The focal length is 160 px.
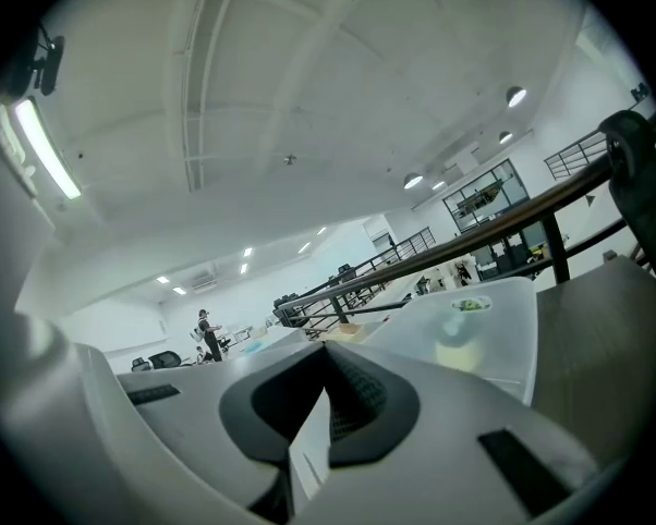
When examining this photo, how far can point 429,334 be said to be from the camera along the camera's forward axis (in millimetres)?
317

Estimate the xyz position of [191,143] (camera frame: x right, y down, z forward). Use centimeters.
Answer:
(-173.2, -148.8, 141.2)

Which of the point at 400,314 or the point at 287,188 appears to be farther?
the point at 287,188

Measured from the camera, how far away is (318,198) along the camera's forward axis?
3.30 m

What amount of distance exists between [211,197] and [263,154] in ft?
3.60

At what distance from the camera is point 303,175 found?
125.06 inches

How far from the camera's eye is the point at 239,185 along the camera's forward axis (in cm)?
247.3

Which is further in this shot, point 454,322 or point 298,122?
point 298,122

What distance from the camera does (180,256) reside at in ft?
6.09

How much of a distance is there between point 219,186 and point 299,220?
1530 mm

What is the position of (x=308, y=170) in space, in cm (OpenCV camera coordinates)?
(-41.2, -198.5, 323.6)

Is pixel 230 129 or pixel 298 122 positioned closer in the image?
pixel 230 129

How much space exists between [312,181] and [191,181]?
7.449 ft

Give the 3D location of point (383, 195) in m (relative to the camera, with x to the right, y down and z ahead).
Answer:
(1.626, -1.967, 4.488)

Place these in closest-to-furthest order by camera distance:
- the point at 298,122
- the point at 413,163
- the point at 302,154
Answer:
the point at 298,122
the point at 302,154
the point at 413,163

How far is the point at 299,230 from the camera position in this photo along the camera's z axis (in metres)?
3.00

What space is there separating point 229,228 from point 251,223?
361 millimetres

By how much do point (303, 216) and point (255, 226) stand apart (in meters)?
0.94

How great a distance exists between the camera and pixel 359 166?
3723 mm

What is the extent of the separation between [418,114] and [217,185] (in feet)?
13.97

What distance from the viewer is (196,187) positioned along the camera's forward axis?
2065mm

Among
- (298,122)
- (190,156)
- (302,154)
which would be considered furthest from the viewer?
(302,154)

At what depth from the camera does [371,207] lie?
4.14m
